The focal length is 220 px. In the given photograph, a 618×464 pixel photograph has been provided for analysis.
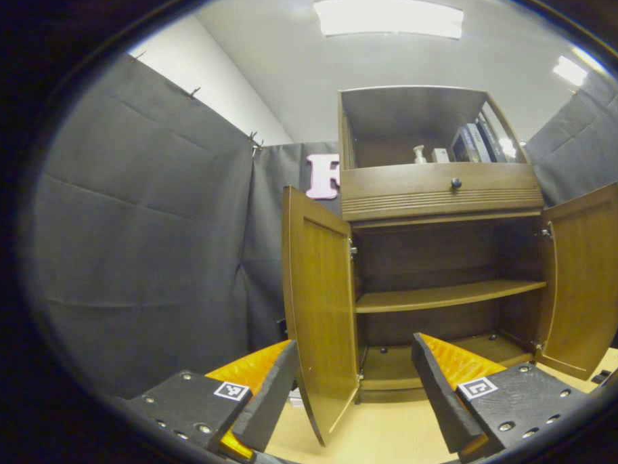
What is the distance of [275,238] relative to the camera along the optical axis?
1.501 ft

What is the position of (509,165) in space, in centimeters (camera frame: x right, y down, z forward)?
(21.5, -8.7, 15.1)

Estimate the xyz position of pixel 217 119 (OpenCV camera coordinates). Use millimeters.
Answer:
(-282, -358, 508)

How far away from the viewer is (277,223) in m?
0.470

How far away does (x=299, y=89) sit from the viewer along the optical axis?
1169 millimetres

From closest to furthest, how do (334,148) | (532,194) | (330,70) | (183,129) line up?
(532,194) → (183,129) → (334,148) → (330,70)

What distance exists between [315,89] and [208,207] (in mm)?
1263

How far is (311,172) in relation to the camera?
20.67 inches

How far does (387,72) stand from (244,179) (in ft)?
3.996

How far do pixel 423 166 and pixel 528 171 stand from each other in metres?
0.142

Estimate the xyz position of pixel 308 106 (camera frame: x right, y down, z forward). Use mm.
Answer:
(-52, -1000, 1301)

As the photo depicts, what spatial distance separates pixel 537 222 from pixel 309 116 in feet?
5.191

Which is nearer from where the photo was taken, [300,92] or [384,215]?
[384,215]

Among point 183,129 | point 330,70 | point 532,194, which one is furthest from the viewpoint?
point 330,70

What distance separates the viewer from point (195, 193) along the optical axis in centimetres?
41.1

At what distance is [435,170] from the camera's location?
0.578 ft

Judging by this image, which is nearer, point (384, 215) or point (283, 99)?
point (384, 215)

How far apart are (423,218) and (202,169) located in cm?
46.5

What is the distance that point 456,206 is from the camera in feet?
0.536

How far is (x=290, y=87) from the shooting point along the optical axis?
115.7 cm

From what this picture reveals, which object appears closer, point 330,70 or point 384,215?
point 384,215

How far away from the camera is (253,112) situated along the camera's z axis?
1.142 m

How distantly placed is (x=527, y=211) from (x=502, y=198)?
0.040 m
